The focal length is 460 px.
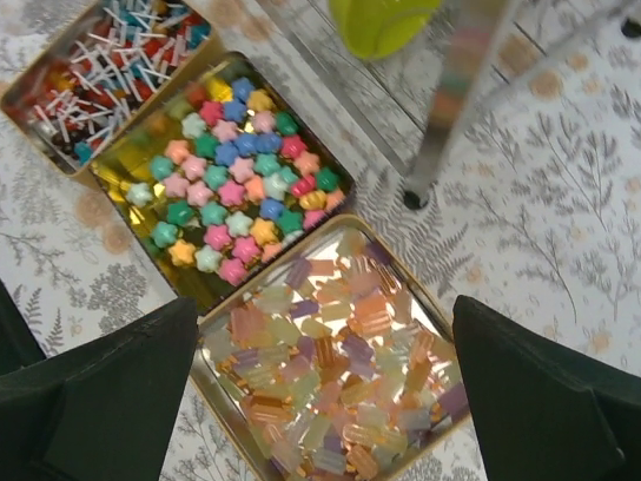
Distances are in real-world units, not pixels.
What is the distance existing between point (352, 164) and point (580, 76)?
0.741ft

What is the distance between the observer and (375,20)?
1.285ft

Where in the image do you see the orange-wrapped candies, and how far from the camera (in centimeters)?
(329, 361), 39.0 centimeters

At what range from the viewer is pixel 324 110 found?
44.3 centimetres

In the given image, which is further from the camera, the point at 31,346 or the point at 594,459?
the point at 31,346

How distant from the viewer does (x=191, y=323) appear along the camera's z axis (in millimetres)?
144

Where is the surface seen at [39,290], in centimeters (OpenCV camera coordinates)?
(-26.8, 4.8, 44.1)

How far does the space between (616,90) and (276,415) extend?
42.0 centimetres

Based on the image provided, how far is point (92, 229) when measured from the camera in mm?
447

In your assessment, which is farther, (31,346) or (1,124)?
(1,124)

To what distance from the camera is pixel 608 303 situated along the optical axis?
385 mm

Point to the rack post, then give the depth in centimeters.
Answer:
[464,78], 21.0 centimeters

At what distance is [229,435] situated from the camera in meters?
0.364

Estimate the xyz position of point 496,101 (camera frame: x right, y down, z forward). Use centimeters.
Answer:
(16.4, -12.8, 42.7)

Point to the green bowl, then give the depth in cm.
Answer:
(388, 1), 39.0 cm

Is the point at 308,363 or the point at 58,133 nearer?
the point at 308,363

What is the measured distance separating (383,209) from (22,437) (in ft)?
1.221

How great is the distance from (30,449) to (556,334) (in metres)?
0.403

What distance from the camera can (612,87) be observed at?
0.418m

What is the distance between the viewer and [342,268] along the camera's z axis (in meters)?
0.399
